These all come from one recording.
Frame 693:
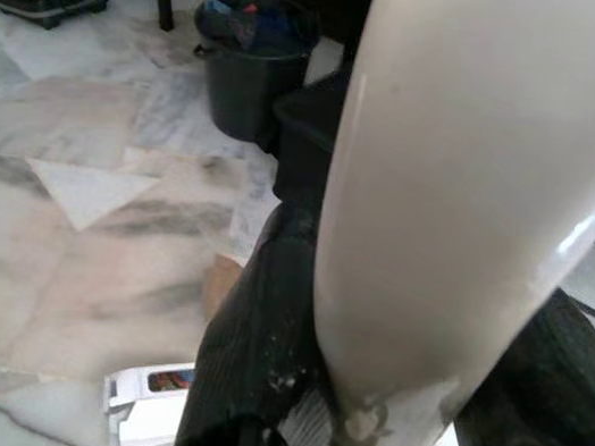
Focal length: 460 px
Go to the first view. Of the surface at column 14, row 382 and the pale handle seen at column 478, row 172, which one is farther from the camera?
surface at column 14, row 382
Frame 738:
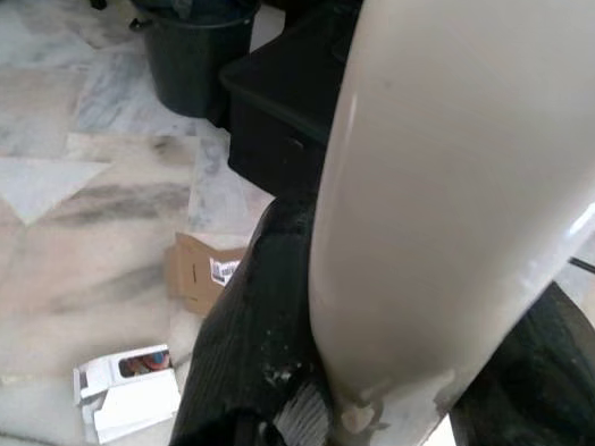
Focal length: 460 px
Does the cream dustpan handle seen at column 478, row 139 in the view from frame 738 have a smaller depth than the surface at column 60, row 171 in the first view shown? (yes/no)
yes
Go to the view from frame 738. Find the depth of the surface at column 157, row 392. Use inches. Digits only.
28.2
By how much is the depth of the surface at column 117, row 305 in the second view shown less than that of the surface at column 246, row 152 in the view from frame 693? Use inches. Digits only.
11.3
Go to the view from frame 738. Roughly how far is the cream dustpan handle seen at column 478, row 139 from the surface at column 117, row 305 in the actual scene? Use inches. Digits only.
33.8
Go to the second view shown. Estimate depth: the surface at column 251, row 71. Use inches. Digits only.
34.2
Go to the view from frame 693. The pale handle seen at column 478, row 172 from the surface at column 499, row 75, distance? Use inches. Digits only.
0.4
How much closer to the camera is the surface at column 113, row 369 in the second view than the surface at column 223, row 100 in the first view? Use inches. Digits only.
13.7
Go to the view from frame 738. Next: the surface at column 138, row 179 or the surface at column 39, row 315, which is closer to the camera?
surface at column 39, row 315
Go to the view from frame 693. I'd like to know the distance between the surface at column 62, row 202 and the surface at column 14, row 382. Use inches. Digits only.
14.5
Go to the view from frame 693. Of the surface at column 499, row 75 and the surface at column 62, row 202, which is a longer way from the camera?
surface at column 62, row 202
